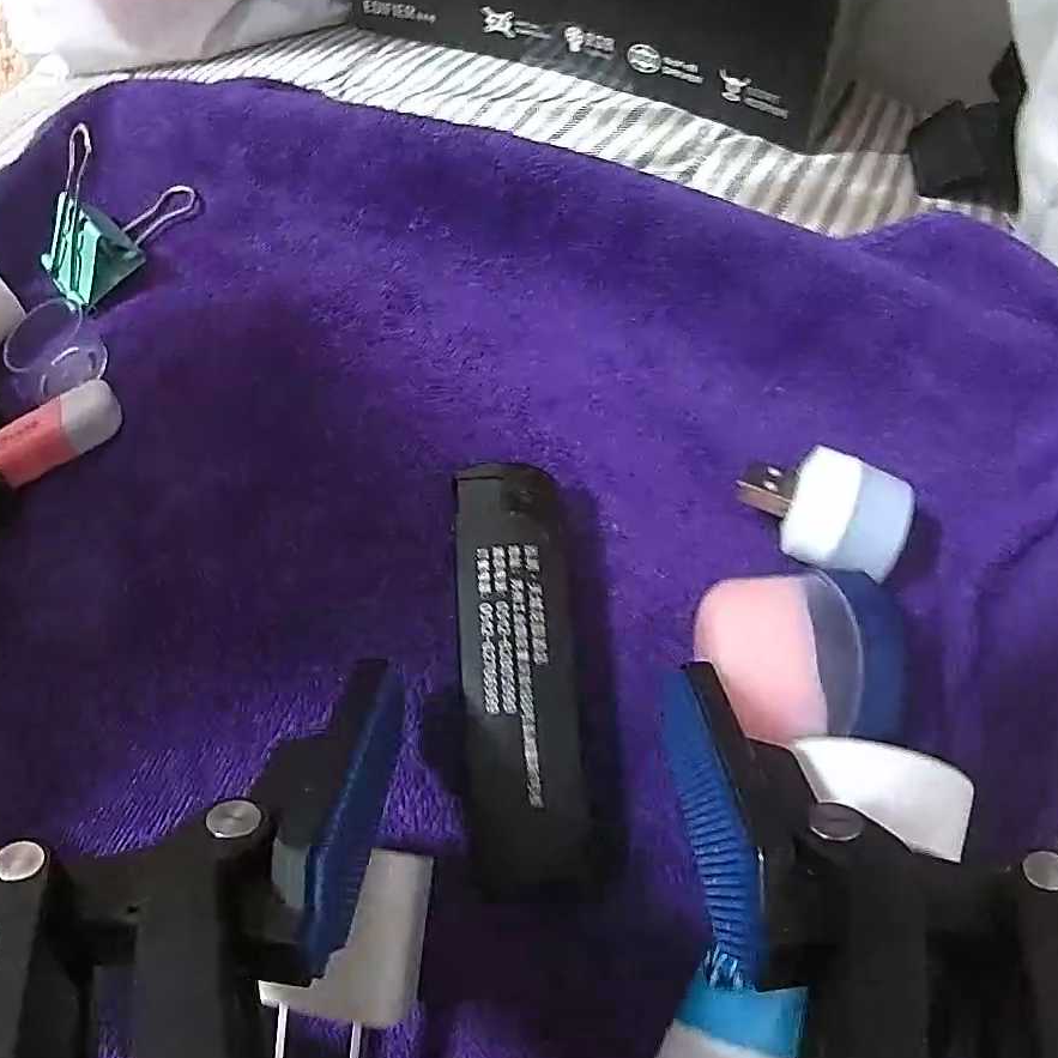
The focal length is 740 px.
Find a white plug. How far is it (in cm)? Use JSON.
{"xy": [375, 937], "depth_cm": 9.1}
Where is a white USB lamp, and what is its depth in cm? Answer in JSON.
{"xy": [848, 507], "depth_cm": 13.0}
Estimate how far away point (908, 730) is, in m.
0.127
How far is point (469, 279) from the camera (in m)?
0.187
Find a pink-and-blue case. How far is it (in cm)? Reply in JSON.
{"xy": [785, 647], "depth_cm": 11.9}
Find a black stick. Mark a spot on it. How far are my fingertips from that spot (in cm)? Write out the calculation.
Where the fingertips would meet: at (542, 694), depth: about 12.9 cm
Black stick: at (520, 671), depth: about 12.6 cm
Ahead = object depth - fingertip depth = 12.6 - 12.9 = -0.3 cm
Right of the fingertips: about -0.4 cm
Down from the fingertips: about -0.5 cm
Straight-line distance = sqrt(ahead^2 + right^2 + down^2) = sqrt((-0.3)^2 + (-0.4)^2 + (-0.5)^2) = 0.7 cm
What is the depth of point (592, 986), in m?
0.107
